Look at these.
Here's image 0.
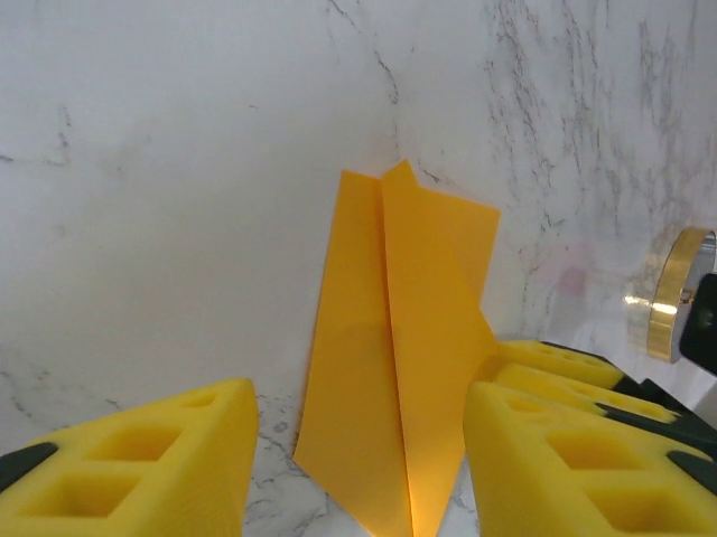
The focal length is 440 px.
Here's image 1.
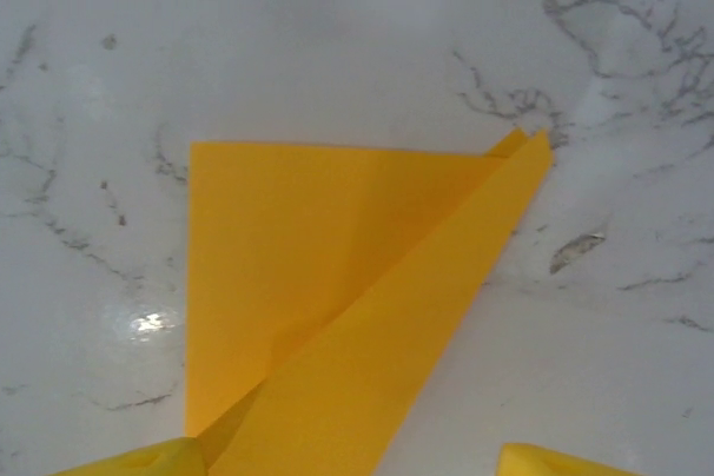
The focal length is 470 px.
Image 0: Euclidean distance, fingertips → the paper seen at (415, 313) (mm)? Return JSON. {"answer_mm": 83}
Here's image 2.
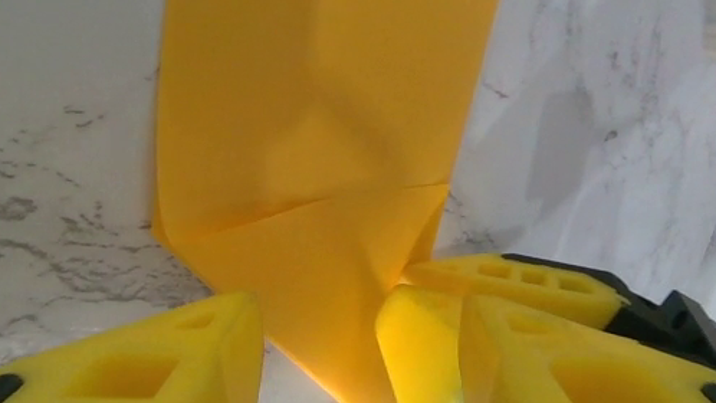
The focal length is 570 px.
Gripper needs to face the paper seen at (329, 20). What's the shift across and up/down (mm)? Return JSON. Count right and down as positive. {"right_mm": -8, "down_mm": -36}
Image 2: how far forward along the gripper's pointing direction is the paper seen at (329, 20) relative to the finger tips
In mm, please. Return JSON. {"answer_mm": 51}
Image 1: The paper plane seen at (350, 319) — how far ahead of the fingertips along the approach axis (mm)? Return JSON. {"answer_mm": 29}
